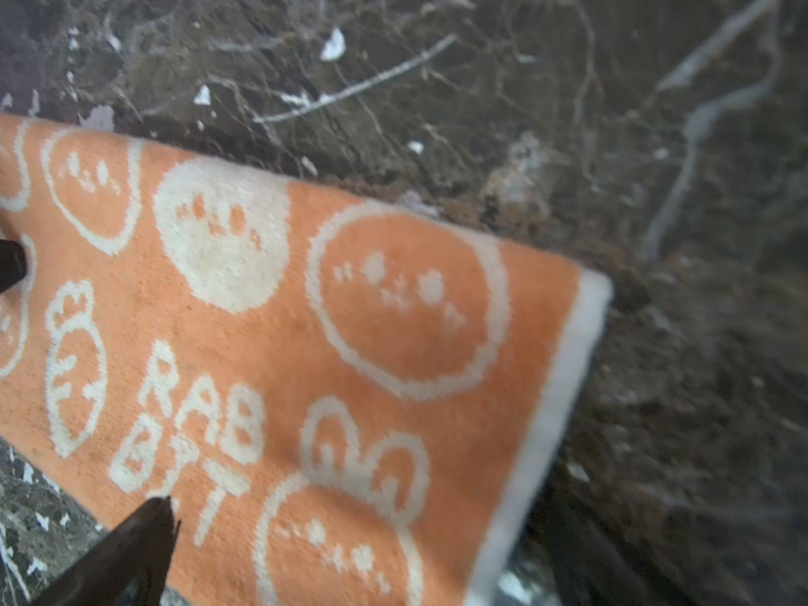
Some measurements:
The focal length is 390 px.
(1) in my own camera frame should I move up or down so I'm pointing straight at the orange bunny towel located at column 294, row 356
Solution: up
(2) Is the target, the orange bunny towel, left or right of where the fingers are?
Solution: left
(3) How much reach is still needed along the approach axis to get level with the orange bunny towel? (Unit: cm) Leave out the unit.
Solution: 3.1
